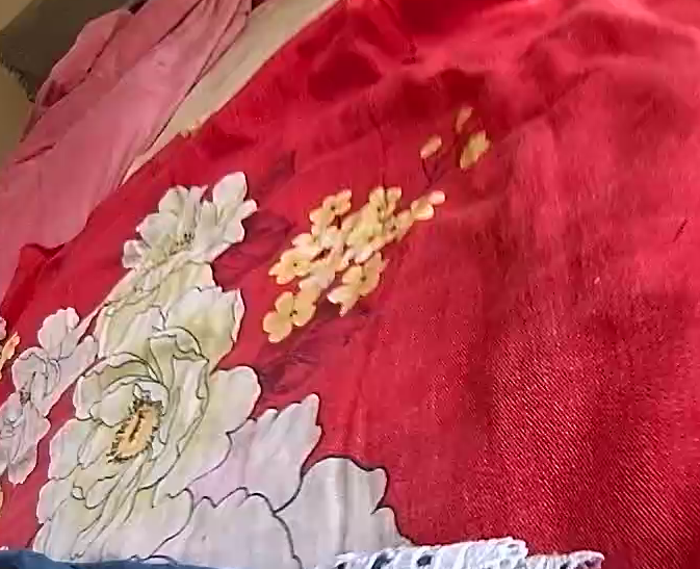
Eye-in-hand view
From the viewpoint of this photo, the spot at pixel [39, 493] is 0.322 meters away.
Looking at the spot at pixel [471, 499] and the spot at pixel [490, 86], what sits nearer the lens is the spot at pixel [471, 499].
The spot at pixel [586, 288] sits 0.148 meters from the camera.
Relative to the camera, the spot at pixel [187, 11] sits at a depth of 1.447 meters.
As for the spot at pixel [519, 561] and the spot at pixel [387, 187], the farther away is the spot at pixel [387, 187].
